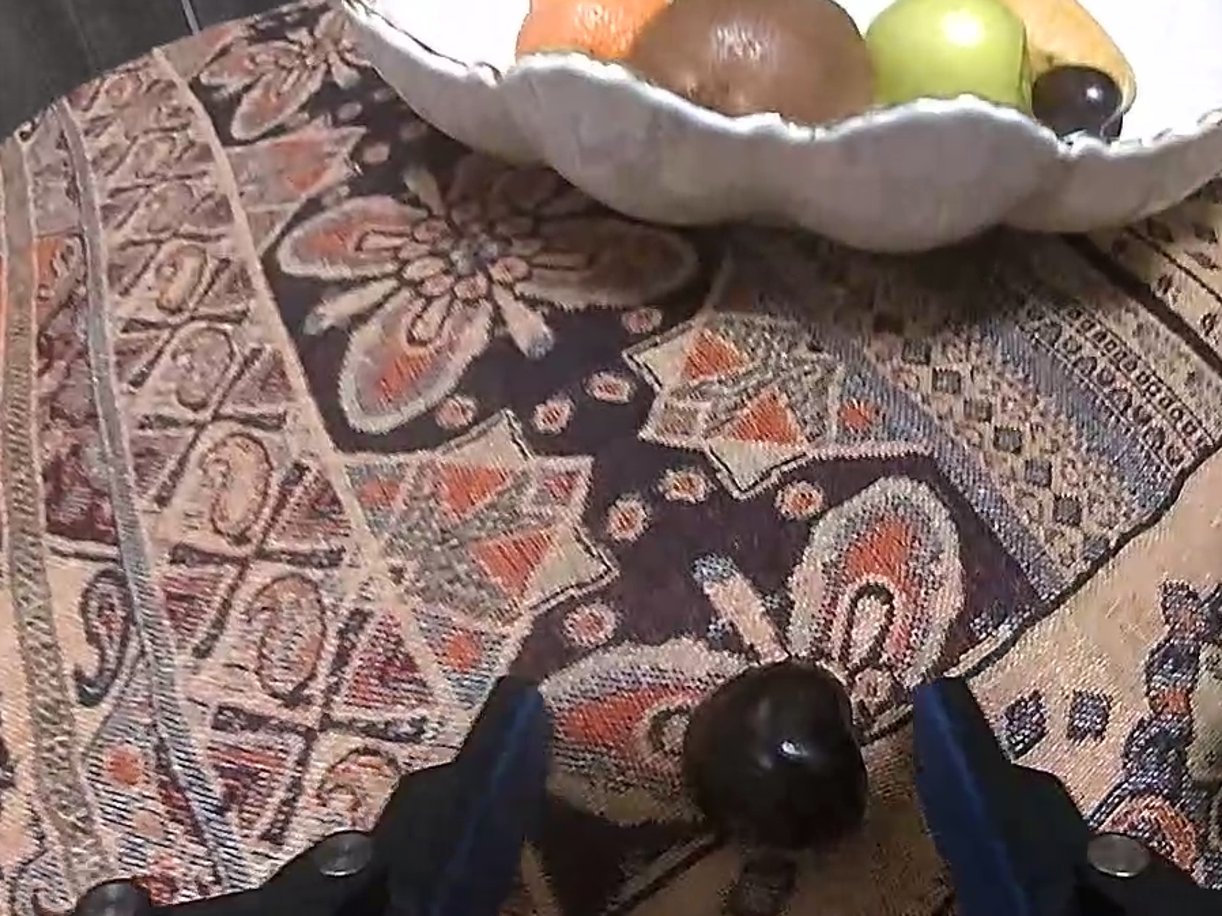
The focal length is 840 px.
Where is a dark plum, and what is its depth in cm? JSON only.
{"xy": [776, 771], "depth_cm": 11.5}
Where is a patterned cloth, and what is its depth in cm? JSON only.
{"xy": [193, 509], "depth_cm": 15.6}
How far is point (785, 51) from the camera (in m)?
0.159
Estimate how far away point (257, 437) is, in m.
0.167
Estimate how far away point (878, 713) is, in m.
0.138
